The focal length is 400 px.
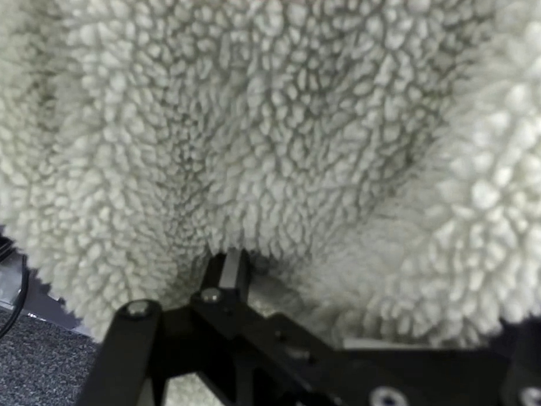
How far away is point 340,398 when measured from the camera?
2.80 inches

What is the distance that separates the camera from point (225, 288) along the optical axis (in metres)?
0.12

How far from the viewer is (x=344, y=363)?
3.18 inches

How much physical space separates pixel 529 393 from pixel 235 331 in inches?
2.40

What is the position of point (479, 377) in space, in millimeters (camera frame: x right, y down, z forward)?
(44, 37, 83)

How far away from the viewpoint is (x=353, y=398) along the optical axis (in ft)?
0.23

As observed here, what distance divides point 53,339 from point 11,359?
10.0 centimetres

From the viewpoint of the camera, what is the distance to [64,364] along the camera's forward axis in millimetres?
969

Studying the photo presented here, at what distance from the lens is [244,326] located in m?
0.10

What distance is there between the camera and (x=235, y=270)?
0.424ft

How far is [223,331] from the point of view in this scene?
99mm

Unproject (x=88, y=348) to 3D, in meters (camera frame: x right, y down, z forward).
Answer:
(-0.447, 0.357, 0.986)

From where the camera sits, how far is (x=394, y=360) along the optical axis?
0.291 ft

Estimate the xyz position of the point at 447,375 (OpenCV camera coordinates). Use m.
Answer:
(0.038, 0.037, 0.084)
